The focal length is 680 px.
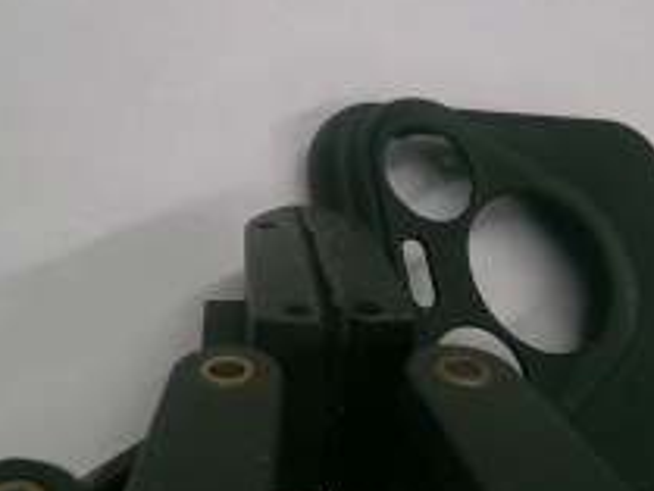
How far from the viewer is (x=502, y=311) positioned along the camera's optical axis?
0.128 metres

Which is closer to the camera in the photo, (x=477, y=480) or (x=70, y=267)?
(x=477, y=480)

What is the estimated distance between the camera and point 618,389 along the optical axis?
0.110 meters

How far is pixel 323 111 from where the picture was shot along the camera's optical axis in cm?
13.2

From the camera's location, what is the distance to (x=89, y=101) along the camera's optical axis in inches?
4.42

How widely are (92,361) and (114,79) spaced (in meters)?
0.050

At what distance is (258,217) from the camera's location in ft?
0.376

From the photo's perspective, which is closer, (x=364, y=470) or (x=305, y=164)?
(x=364, y=470)

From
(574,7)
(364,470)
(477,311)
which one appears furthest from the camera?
(574,7)

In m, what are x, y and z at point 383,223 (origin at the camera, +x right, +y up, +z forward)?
(0.008, 0.003, 0.105)

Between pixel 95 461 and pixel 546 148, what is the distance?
0.098 metres

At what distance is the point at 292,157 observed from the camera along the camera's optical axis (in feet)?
0.407

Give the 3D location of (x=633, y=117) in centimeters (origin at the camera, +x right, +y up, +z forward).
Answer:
(6.9, 2.9, 16.7)

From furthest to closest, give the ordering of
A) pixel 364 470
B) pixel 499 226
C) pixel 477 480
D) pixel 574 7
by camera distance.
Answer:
1. pixel 574 7
2. pixel 499 226
3. pixel 364 470
4. pixel 477 480

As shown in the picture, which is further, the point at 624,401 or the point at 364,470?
the point at 624,401

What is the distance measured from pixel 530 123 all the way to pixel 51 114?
92 millimetres

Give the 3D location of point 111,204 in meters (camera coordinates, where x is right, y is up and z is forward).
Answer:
(-0.035, 0.007, 0.107)

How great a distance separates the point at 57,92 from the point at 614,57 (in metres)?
0.131

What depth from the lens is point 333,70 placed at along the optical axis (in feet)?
0.448

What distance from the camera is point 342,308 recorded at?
0.077 metres

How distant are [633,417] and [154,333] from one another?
74mm

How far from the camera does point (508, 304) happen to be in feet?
0.420

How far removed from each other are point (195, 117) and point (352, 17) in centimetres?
4.5
